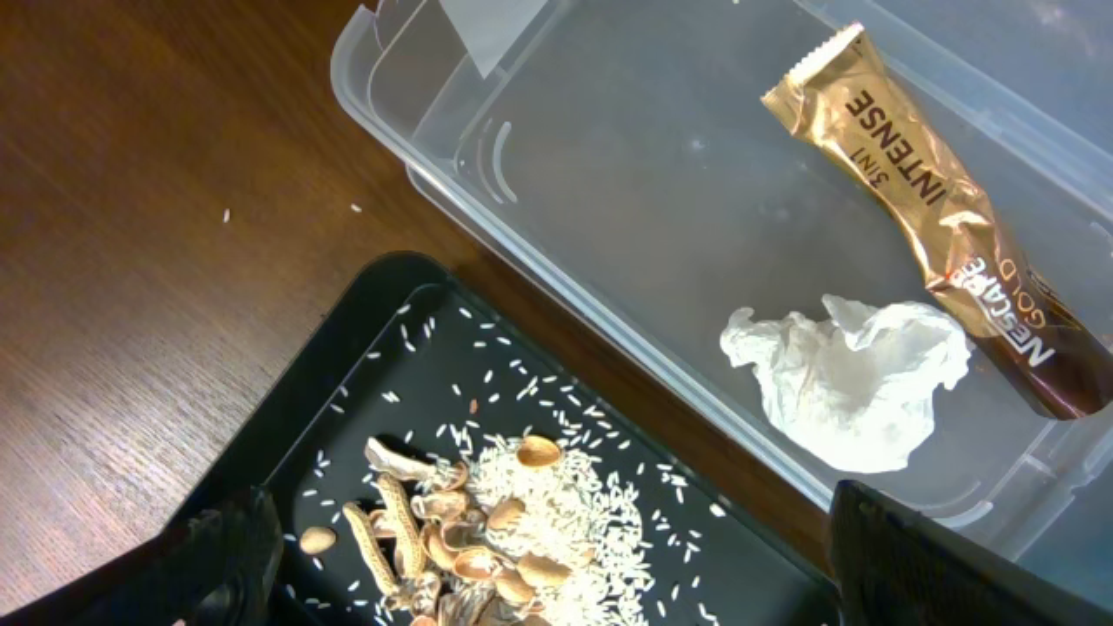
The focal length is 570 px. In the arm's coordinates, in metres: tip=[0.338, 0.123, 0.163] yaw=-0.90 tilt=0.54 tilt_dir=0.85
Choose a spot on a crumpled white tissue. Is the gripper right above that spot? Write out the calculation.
Crumpled white tissue: at (853, 372)
Where the gripper would land: (593, 415)
Error right in the picture ≈ 0.096 m
Error up in the picture ≈ 0.022 m
Picture right, in the arm's axes = (cos(yaw), sin(yaw)) = (cos(-0.90), sin(-0.90)) = (0.622, -0.783)
Picture up, in the arm's axes = (-sin(yaw), cos(yaw)) = (0.783, 0.622)
Move = error right * picture right + error up * picture up = 0.096 * (0.622, -0.783) + 0.022 * (0.783, 0.622) = (0.077, -0.061) m
Goal = tip + move = (0.338, 0.123) + (0.077, -0.061) = (0.415, 0.062) m
Distance to move = sqrt(0.077^2 + (-0.061)^2) = 0.098 m
Lined up (within 0.02 m)? 0.098 >= 0.02, so no
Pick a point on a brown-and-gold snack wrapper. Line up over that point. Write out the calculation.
Brown-and-gold snack wrapper: at (931, 181)
Where the gripper would land: (593, 415)
Error right in the picture ≈ 0.137 m
Error up in the picture ≈ 0.098 m
Picture right, in the arm's axes = (cos(yaw), sin(yaw)) = (cos(-0.90), sin(-0.90)) = (0.622, -0.783)
Picture up, in the arm's axes = (-sin(yaw), cos(yaw)) = (0.783, 0.622)
Move = error right * picture right + error up * picture up = 0.137 * (0.622, -0.783) + 0.098 * (0.783, 0.622) = (0.162, -0.046) m
Goal = tip + move = (0.338, 0.123) + (0.162, -0.046) = (0.500, 0.077) m
Distance to move = sqrt(0.162^2 + (-0.046)^2) = 0.168 m
Already lined up (within 0.02 m)? 0.168 >= 0.02, so no
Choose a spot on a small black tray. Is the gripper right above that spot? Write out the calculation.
Small black tray: at (333, 400)
Where the gripper would land: (593, 415)
Error right in the picture ≈ -0.129 m
Error up in the picture ≈ 0.004 m
Picture right, in the arm's axes = (cos(yaw), sin(yaw)) = (cos(-0.90), sin(-0.90)) = (0.622, -0.783)
Picture up, in the arm's axes = (-sin(yaw), cos(yaw)) = (0.783, 0.622)
Move = error right * picture right + error up * picture up = -0.129 * (0.622, -0.783) + 0.004 * (0.783, 0.622) = (-0.077, 0.103) m
Goal = tip + move = (0.338, 0.123) + (-0.077, 0.103) = (0.261, 0.226) m
Distance to move = sqrt((-0.077)^2 + 0.103^2) = 0.129 m
Lined up (within 0.02 m)? 0.129 >= 0.02, so no
